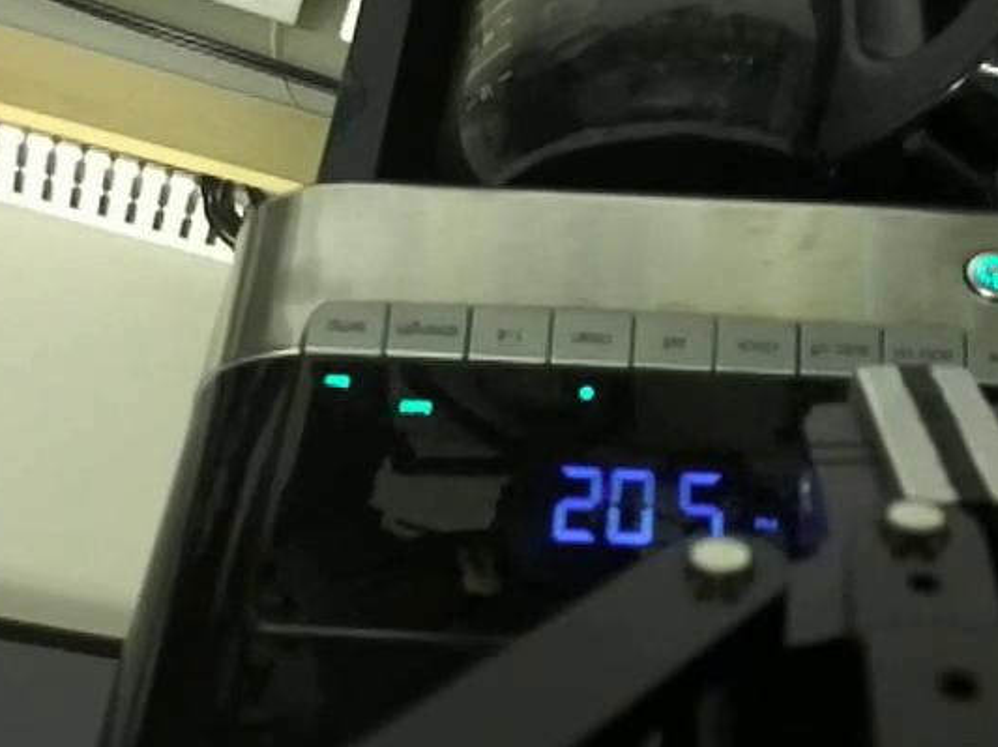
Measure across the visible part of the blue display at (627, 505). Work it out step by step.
Physical span ≈ 3.1 cm
Opposite edges: (555, 503), (724, 509)
Apparent span = √((724 − 555)² + (509 − 503)²) = 169 px
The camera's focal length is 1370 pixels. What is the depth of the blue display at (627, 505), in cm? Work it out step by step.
Distance from the camera = focal length × physical span / apparent span = 1370 × 3.1 / 169 = 25.1 cm
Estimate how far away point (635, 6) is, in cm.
34.6
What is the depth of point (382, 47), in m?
0.389
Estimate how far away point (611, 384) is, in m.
0.255
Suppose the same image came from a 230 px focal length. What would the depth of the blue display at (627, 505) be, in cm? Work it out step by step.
Distance from the camera = focal length × physical span / apparent span = 230 × 3.1 / 169 = 4.2 cm
